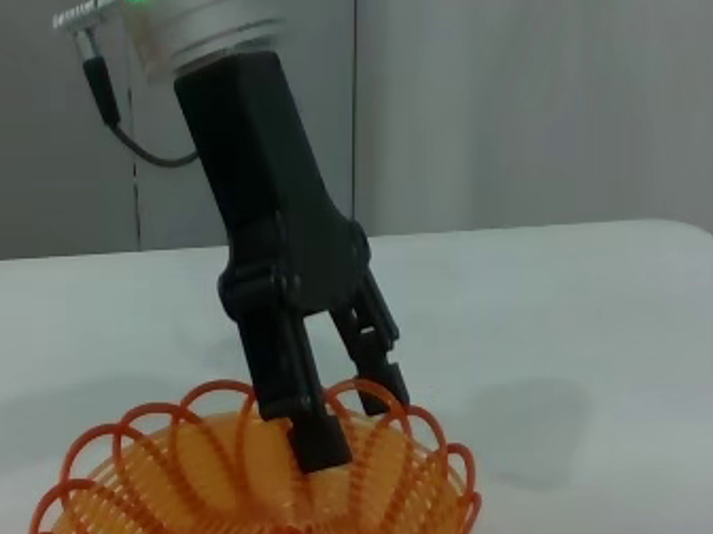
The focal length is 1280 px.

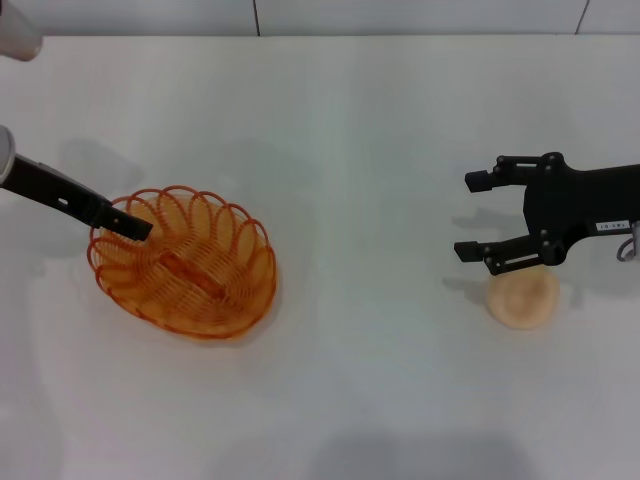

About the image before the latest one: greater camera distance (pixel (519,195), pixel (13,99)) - Pixel (13,99)
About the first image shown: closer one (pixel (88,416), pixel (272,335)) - Pixel (272,335)
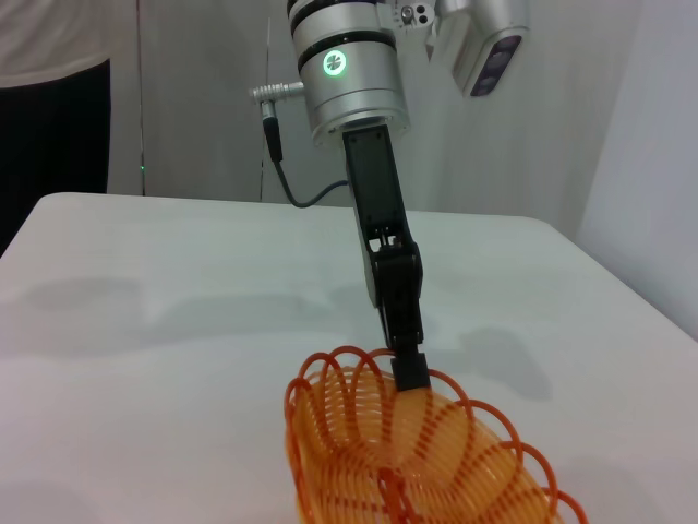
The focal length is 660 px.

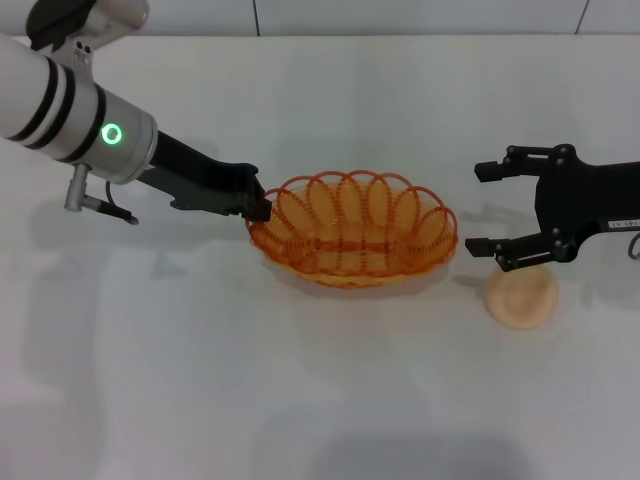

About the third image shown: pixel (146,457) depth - 0.38 m
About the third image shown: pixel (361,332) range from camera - 0.55 m
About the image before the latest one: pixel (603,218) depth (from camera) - 0.81 m
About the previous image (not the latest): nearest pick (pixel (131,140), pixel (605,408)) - Pixel (605,408)
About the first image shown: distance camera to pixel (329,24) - 2.03 m
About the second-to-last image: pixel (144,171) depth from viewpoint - 1.83 m
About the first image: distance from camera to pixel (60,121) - 1.80 m
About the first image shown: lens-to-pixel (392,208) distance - 1.82 m
